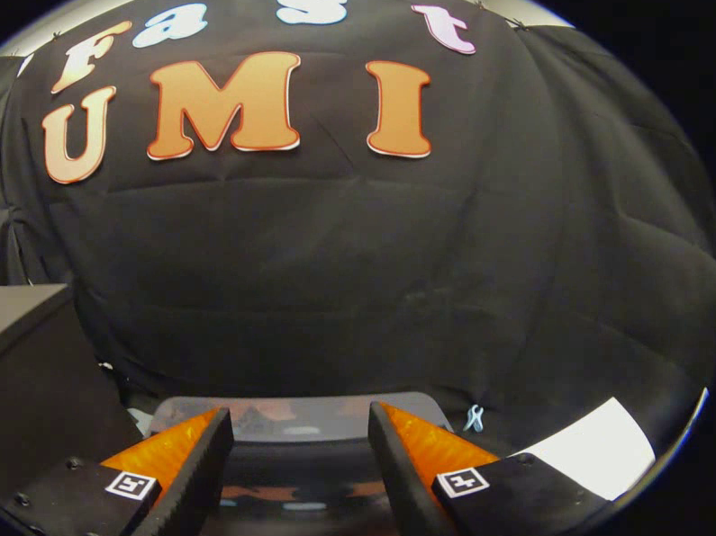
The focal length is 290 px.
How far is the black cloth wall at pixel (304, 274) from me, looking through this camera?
Maybe 74.3 cm.
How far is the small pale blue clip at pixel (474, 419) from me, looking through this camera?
Maybe 107.1 cm.
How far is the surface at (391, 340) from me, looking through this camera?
Maybe 86.9 cm.
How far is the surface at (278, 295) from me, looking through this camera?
Maybe 75.0 cm.
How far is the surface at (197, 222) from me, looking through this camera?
Maybe 64.7 cm.
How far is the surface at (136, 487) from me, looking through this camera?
Maybe 4.2 cm.
